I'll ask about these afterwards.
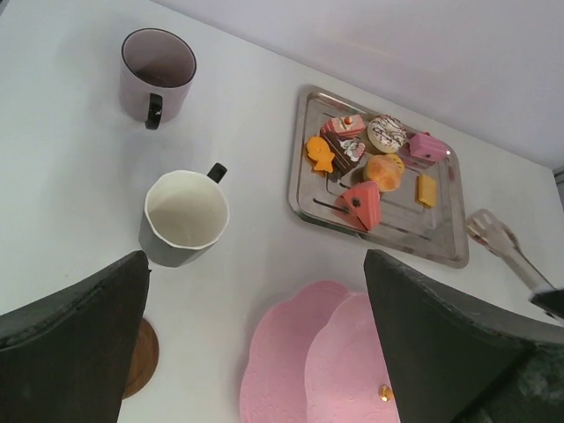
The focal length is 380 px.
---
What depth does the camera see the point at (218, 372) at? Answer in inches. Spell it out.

seventeen inches

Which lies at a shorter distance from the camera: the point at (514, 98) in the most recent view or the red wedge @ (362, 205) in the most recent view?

the red wedge @ (362, 205) in the most recent view

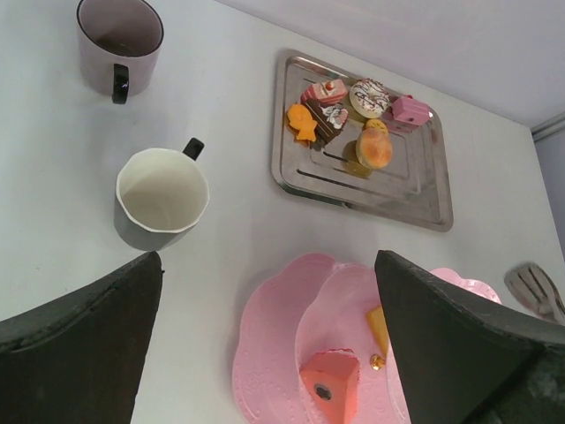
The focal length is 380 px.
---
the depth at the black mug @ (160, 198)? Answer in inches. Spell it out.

seventeen inches

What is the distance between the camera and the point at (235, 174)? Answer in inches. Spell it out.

twenty inches

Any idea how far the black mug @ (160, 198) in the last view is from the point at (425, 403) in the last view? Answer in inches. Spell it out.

fifteen inches

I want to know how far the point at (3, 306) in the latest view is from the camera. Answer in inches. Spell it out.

fourteen inches

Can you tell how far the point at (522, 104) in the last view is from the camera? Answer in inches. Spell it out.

thirty-three inches

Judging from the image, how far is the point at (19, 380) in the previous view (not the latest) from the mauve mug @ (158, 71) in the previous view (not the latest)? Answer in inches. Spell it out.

twenty inches

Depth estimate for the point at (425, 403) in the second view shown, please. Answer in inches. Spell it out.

four inches

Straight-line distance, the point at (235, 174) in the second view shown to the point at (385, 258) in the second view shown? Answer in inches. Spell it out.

fifteen inches

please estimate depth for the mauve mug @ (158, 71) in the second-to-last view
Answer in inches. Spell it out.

twenty inches

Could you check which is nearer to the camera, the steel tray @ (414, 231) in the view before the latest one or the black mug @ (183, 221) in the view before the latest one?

the black mug

